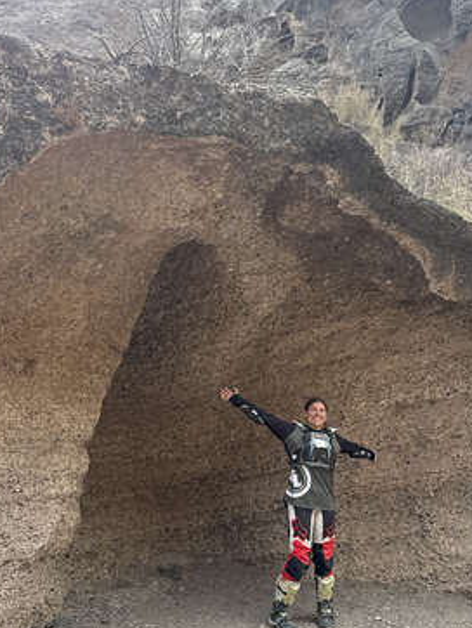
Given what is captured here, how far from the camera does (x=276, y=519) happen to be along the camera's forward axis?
4.22m

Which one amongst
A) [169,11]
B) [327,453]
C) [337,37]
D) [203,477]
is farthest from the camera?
[337,37]

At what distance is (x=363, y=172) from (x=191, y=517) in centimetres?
248

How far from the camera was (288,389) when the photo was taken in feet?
13.6

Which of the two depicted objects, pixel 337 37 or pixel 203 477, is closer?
pixel 203 477

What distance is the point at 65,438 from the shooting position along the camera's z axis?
3.33 metres

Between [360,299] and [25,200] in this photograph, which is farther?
[360,299]

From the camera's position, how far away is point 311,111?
3217mm

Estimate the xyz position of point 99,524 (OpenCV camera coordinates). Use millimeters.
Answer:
(-850, 1318, 4127)

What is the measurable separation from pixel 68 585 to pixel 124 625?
1.69ft

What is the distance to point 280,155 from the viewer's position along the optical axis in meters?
3.23

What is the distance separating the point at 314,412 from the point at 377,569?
1.13 m

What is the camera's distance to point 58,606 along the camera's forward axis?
130 inches

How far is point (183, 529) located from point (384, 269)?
7.04 ft

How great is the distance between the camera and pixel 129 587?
4.03 meters

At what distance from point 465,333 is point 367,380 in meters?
0.64

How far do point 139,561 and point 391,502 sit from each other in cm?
164

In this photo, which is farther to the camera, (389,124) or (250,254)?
(389,124)

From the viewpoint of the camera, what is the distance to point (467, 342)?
12.7 ft

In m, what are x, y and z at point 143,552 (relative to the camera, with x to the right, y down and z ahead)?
(-0.60, 1.54, 4.24)

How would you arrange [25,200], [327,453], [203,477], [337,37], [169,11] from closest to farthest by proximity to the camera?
[25,200]
[327,453]
[203,477]
[169,11]
[337,37]

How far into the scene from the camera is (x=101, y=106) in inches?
113

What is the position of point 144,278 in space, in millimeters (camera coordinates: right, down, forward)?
(-467, -178, 3495)
